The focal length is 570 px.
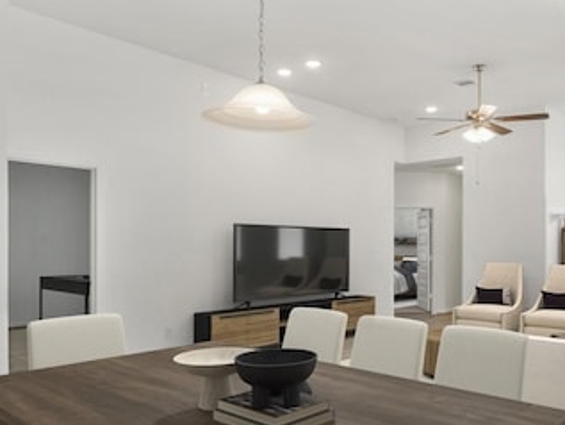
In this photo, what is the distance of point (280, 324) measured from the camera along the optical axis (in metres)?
6.11

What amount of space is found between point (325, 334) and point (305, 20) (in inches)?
114

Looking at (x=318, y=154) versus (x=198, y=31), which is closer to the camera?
(x=198, y=31)

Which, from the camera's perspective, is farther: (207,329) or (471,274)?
(471,274)

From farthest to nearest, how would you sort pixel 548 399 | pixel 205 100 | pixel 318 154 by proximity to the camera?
pixel 318 154 → pixel 205 100 → pixel 548 399

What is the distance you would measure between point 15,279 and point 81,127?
3.68 m

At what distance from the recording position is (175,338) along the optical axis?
18.4ft

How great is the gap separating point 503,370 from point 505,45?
12.6ft

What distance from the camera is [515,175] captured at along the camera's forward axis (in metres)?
7.35

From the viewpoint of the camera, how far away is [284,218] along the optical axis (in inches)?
265

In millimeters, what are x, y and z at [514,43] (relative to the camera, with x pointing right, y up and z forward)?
(2067, 1496, 4997)

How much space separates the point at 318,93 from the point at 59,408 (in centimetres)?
564

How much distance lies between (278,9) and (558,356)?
125 inches

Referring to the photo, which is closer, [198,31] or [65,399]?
[65,399]

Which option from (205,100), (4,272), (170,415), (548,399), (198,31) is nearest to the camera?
(170,415)

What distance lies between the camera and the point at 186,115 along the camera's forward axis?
585 cm

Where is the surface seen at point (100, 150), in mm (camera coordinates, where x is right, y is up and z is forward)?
(-1555, 520, 5162)

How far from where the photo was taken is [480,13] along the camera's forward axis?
4.38m

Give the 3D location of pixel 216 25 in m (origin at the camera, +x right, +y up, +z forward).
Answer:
(-0.53, 1.53, 4.92)

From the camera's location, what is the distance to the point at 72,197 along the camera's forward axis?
842cm

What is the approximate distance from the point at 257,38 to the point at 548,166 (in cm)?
427

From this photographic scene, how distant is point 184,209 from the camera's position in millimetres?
5776

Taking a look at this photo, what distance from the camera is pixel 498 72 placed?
581cm
